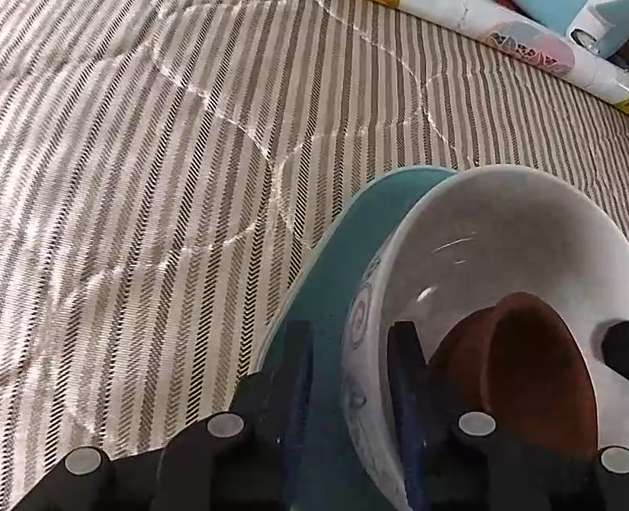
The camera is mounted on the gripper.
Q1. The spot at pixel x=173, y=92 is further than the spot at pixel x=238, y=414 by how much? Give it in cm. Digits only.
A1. 11.5

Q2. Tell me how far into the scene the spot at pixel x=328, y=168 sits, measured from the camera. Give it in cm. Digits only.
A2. 21.1

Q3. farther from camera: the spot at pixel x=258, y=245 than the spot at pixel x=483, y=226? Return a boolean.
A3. True

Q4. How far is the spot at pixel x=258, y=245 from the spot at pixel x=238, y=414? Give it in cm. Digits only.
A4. 10.7

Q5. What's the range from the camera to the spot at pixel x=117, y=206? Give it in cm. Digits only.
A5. 17.3

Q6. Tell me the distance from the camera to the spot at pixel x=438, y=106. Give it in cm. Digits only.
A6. 25.1

